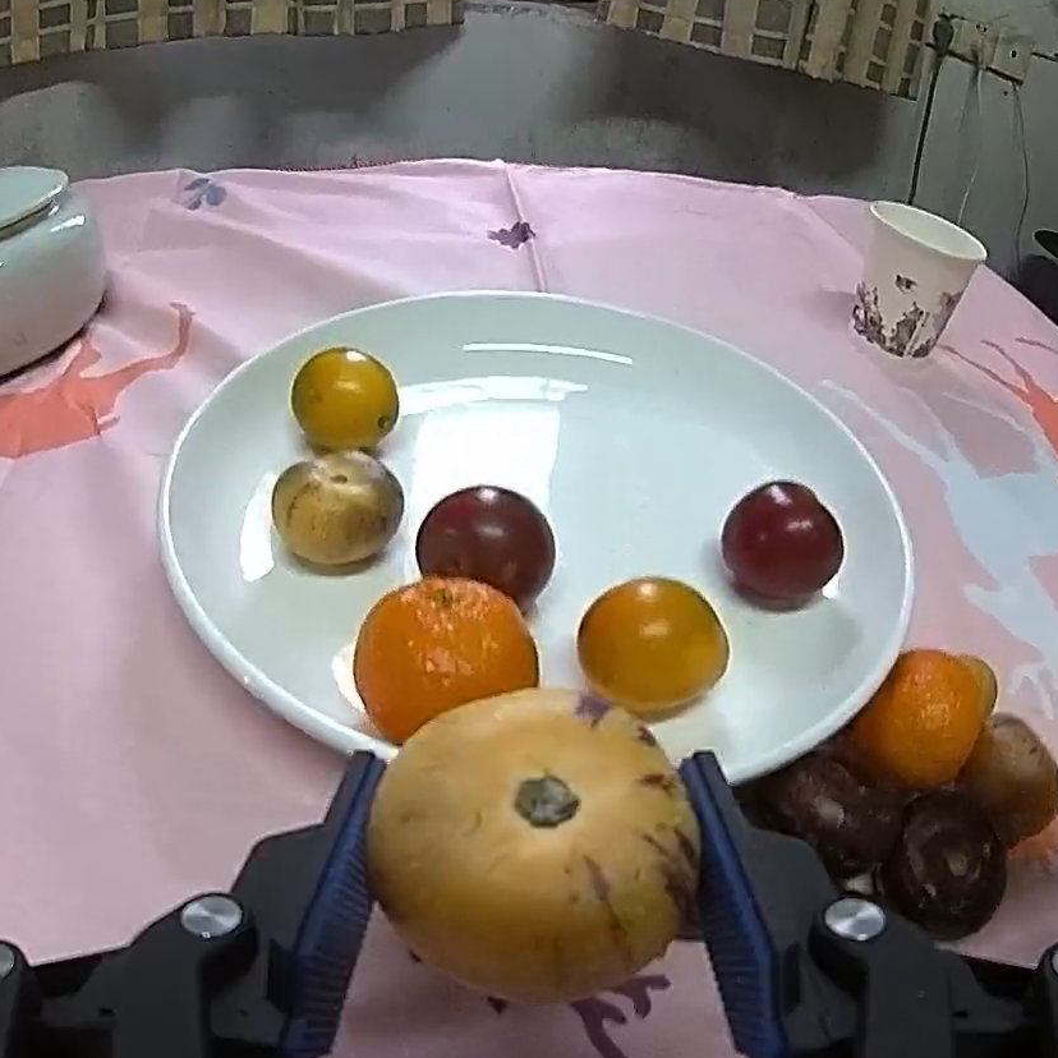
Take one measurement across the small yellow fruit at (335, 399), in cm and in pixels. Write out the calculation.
Actual size: about 4.0 cm
Endpoints: (290, 399), (398, 399)
Size in the image = 398 - 290 = 108 px
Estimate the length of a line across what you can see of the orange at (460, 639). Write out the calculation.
Actual size: about 4.5 cm
Endpoints: (356, 683), (522, 614)
Size in the image = sqrt((522 - 356)^2 + (683 - 614)^2) = 180 px
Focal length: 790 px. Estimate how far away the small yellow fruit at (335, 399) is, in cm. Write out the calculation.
Distance from the camera = focal length * actual size / size in the image = 790 * 4.0 / 108 = 29.3 cm
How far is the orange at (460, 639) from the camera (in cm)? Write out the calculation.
Distance from the camera = focal length * actual size / size in the image = 790 * 4.5 / 180 = 19.8 cm
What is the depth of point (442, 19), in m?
0.784
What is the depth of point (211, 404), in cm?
26.6
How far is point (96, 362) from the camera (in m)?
0.333
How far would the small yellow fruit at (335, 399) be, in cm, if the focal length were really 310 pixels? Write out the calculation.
Distance from the camera = focal length * actual size / size in the image = 310 * 4.0 / 108 = 11.5 cm
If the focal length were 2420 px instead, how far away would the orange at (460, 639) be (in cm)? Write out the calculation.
Distance from the camera = focal length * actual size / size in the image = 2420 * 4.5 / 180 = 60.5 cm
